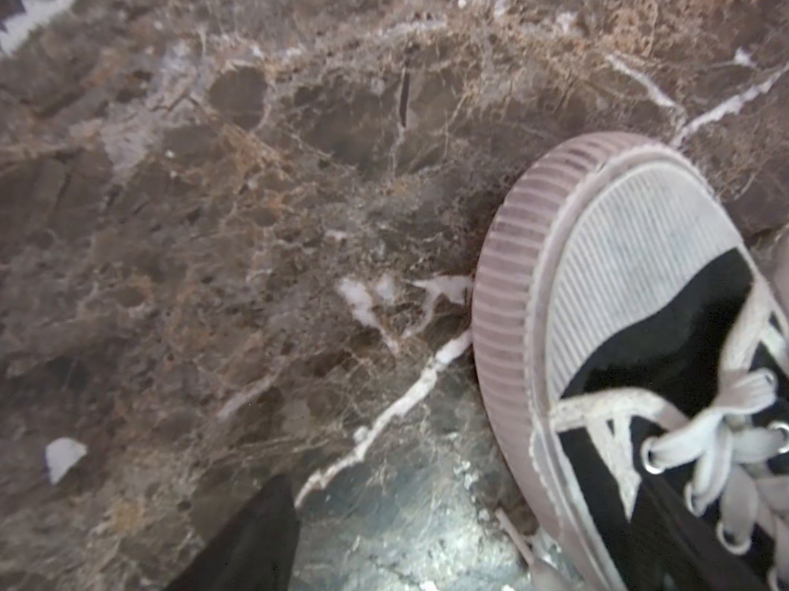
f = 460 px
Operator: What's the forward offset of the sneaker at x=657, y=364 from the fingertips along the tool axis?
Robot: 40 millimeters.
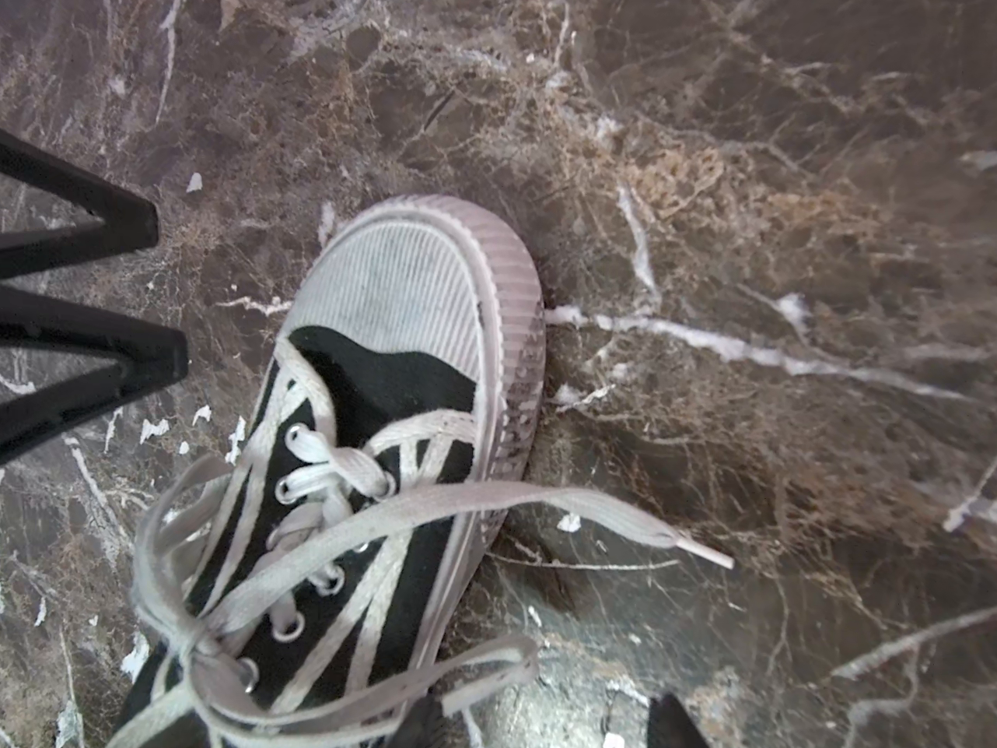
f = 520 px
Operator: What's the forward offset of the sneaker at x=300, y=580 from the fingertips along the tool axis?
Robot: 49 millimeters.
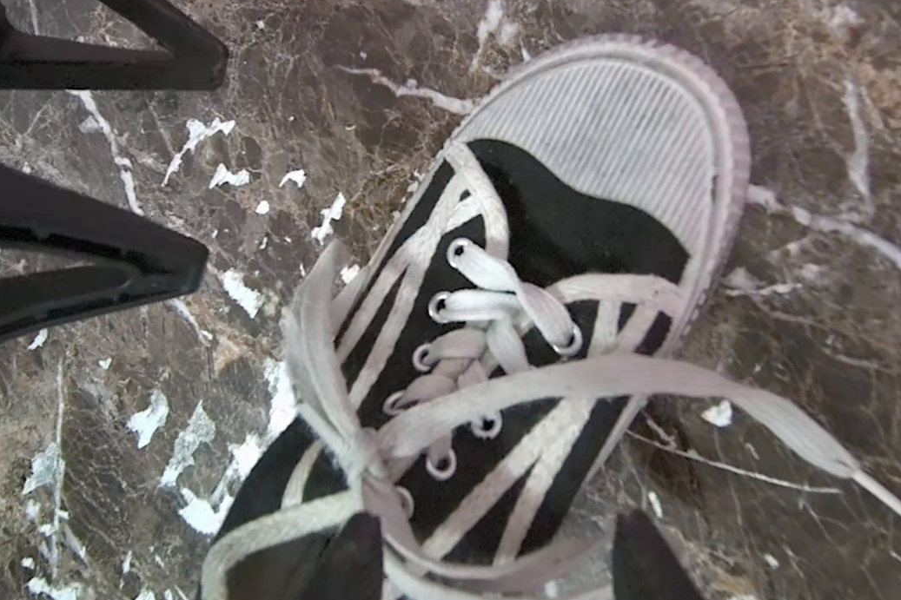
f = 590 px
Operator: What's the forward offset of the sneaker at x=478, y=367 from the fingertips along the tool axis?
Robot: 62 millimeters.
